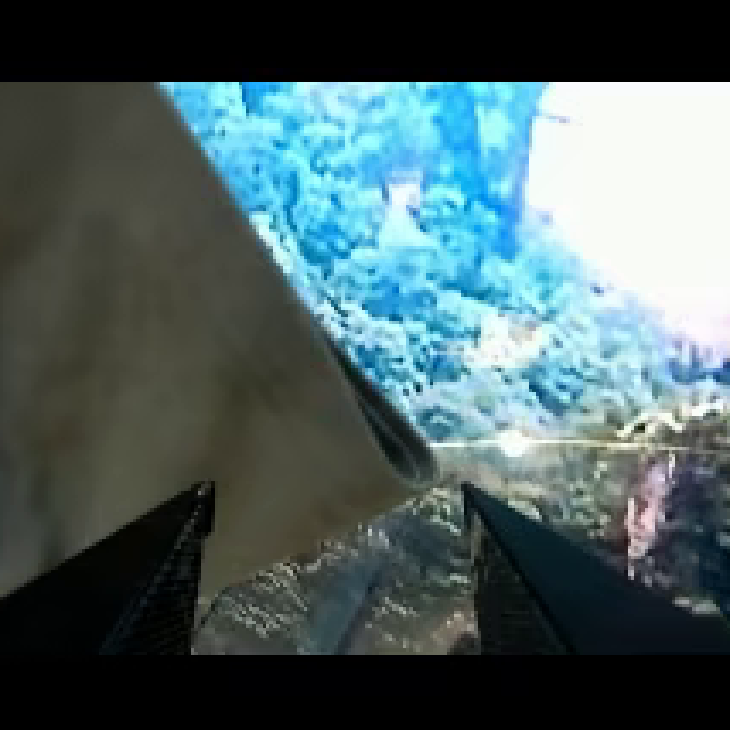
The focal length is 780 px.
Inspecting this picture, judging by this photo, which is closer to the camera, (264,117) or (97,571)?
(97,571)

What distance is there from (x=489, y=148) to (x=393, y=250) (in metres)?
0.04

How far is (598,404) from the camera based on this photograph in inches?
7.76

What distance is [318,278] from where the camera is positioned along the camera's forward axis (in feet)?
0.71

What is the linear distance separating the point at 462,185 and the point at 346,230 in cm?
3.3

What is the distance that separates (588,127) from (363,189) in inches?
2.16

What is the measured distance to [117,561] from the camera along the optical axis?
0.396 feet

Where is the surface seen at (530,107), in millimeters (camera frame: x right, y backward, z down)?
(36, -177, -56)

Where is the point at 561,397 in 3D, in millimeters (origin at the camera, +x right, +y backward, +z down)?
(49, -200, 8)

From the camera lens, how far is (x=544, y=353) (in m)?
0.20

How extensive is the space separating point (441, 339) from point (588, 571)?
0.10m

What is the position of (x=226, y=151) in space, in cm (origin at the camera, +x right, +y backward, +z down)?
(-3.7, -20.9, -5.7)

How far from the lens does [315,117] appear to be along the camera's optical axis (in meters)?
0.20

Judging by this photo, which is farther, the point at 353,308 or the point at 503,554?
the point at 353,308

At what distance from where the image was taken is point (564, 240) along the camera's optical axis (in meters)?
0.19

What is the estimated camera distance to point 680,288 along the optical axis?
0.590 feet

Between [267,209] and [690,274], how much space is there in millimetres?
105

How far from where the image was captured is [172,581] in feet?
0.44

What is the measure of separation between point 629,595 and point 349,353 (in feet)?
0.39

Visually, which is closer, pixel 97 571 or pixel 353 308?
pixel 97 571

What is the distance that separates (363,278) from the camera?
210mm
